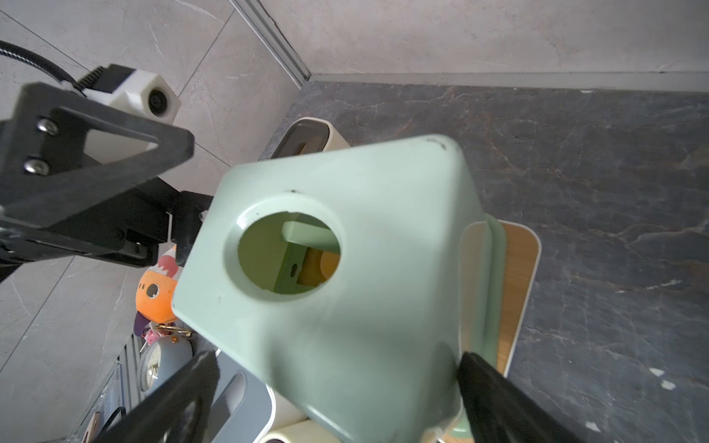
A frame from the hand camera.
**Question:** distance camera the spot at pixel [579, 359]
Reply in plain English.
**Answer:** Looking through the camera, the spot at pixel [579, 359] is about 0.19 m away.

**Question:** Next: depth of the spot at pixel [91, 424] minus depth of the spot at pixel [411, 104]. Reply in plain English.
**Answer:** From the viewpoint, the spot at pixel [91, 424] is farther than the spot at pixel [411, 104] by approximately 0.18 m.

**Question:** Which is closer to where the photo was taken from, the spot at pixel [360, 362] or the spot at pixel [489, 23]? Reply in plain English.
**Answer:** When the spot at pixel [360, 362] and the spot at pixel [489, 23] are compared by distance to the camera, the closer is the spot at pixel [360, 362].

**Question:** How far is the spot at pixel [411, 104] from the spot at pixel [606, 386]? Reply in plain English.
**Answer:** The spot at pixel [606, 386] lies at a distance from the spot at pixel [411, 104] of about 0.34 m.

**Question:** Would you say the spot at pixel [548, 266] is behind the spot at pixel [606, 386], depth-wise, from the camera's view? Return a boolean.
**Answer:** true

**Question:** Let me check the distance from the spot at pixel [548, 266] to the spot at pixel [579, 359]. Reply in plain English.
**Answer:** Taking depth into account, the spot at pixel [548, 266] and the spot at pixel [579, 359] are 0.07 m apart.

